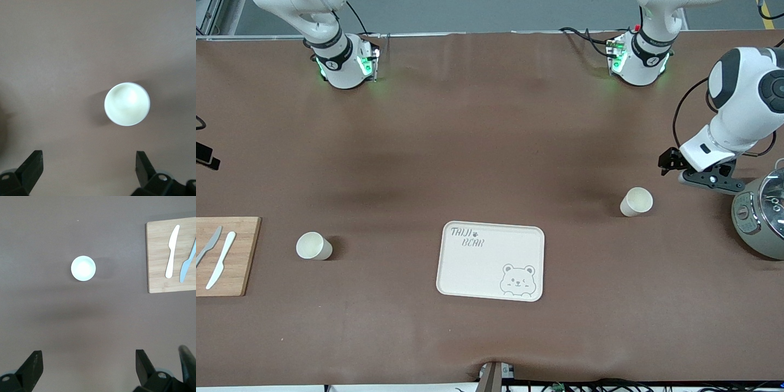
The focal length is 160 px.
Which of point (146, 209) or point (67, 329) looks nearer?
point (146, 209)

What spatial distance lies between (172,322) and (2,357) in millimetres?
692

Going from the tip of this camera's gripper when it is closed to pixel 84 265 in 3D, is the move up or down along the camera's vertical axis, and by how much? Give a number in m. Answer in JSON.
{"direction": "up", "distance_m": 0.149}

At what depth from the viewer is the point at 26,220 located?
0.55 m

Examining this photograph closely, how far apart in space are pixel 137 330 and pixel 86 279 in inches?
10.97

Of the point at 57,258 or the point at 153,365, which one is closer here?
the point at 57,258

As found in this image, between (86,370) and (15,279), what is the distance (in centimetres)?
45.1

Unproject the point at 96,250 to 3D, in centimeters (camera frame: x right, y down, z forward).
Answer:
(-0.6, -15.3, 55.1)

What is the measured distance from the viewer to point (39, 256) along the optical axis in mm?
566

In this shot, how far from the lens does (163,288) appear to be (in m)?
0.55

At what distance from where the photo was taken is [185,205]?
50.7 cm

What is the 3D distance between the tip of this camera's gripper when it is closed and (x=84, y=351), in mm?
488

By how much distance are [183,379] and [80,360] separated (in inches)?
22.84

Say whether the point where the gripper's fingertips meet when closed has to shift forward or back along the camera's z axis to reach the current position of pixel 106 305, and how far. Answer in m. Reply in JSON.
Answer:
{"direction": "forward", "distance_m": 0.419}

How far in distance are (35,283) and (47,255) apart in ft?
0.38

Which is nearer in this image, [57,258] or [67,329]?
[57,258]

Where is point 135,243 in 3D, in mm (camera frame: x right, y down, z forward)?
(128, -172, 538)

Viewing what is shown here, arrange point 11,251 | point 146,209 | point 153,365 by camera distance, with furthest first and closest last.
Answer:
point 153,365 > point 11,251 > point 146,209

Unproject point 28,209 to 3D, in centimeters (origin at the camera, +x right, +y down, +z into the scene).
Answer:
(-24.0, -28.8, 54.0)

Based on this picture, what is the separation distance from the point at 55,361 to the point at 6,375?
582 millimetres

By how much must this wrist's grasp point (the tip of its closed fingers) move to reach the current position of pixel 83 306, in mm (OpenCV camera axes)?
(-46, -14, 425)

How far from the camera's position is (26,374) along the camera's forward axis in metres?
0.12

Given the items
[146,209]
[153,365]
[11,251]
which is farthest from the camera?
[153,365]

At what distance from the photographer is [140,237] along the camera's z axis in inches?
21.02

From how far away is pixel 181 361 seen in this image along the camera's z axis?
11.6 cm

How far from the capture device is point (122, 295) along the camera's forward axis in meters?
0.57

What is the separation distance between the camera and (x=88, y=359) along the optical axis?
2.054 feet
